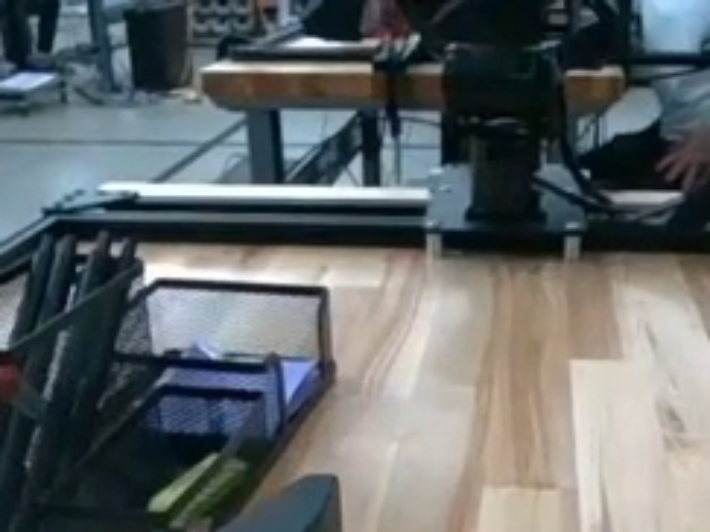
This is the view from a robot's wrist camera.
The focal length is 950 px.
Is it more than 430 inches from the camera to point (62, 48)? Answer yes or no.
no

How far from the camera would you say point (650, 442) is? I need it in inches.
I'd say 18.1 inches.

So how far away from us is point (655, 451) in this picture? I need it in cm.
That's 45.1 centimeters.

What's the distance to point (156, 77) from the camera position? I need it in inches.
The depth is 213.5 inches.

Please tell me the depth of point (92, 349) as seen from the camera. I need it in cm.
40.3 centimeters, roughly.

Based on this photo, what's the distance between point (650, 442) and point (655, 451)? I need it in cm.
Roughly 1.0 centimeters in a straight line.

